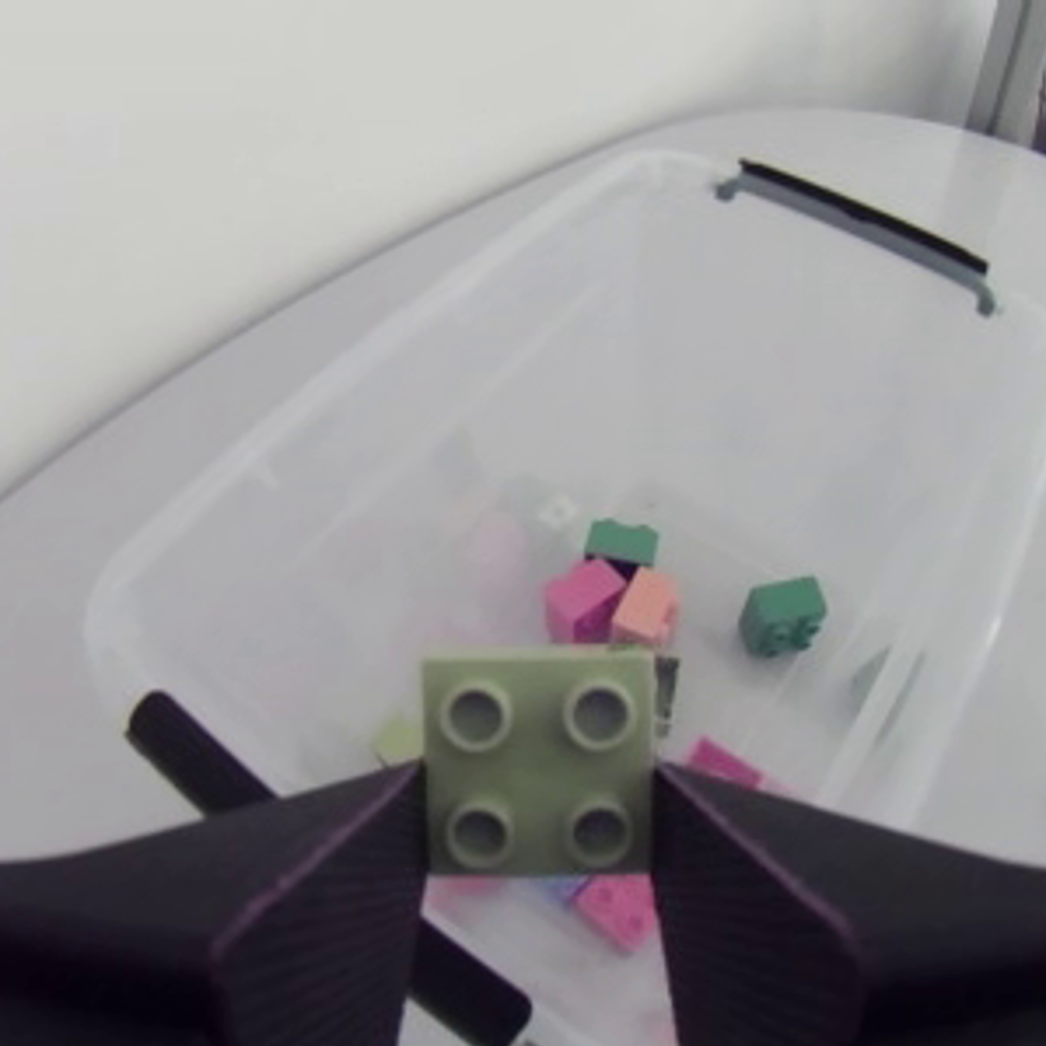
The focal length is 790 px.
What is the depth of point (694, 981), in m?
0.080
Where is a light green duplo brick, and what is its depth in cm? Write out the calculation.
Pixel: (540, 760)
Endpoints: (425, 760), (652, 760)
Apparent size = 652 − 425 = 227 px
Real size ≈ 3.1 cm
Distance from the camera = focal length × real size ÷ apparent size = 790 × 3.1 ÷ 227 = 10.8 cm
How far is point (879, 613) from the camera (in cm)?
36.8
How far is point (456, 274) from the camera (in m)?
0.248
